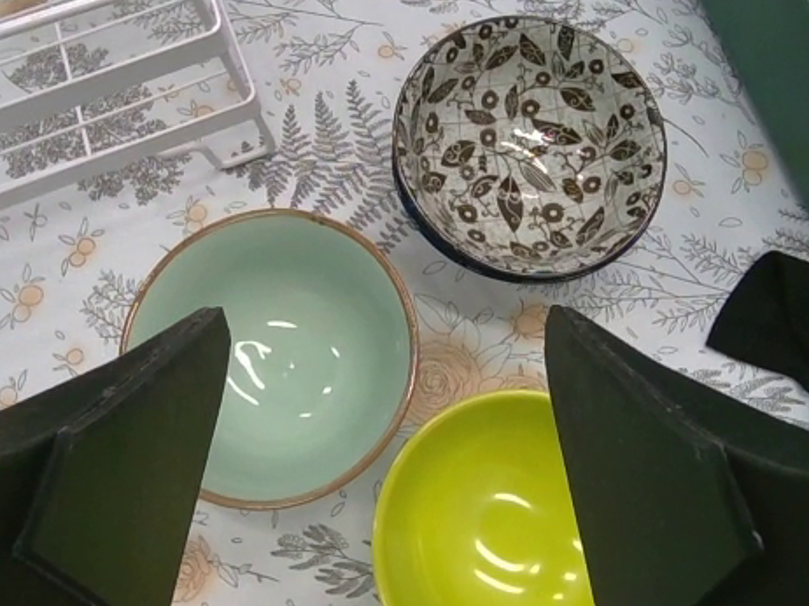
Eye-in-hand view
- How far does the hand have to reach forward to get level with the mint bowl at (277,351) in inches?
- about 3.3 inches
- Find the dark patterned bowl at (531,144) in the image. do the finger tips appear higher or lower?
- lower
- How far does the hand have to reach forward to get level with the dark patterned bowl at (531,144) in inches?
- about 6.7 inches
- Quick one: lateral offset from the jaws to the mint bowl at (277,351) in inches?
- 2.1 inches left
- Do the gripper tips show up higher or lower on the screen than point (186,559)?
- higher
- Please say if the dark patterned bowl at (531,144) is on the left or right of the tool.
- right
